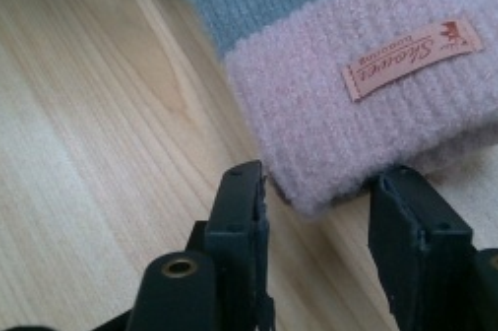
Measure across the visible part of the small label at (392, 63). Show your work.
Physical span: about 3.2 cm
Opposite edges: (347, 82), (474, 29)
Apparent span = sqrt((474 - 347)^2 + (82 - 29)^2) = 138 px
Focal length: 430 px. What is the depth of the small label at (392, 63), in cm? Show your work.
Depth = focal length * physical span / apparent span = 430 * 3.2 / 138 = 10.0 cm
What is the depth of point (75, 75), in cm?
14.5
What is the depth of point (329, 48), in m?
0.109
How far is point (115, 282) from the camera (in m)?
0.126
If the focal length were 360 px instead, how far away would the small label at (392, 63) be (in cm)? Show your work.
Depth = focal length * physical span / apparent span = 360 * 3.2 / 138 = 8.3 cm
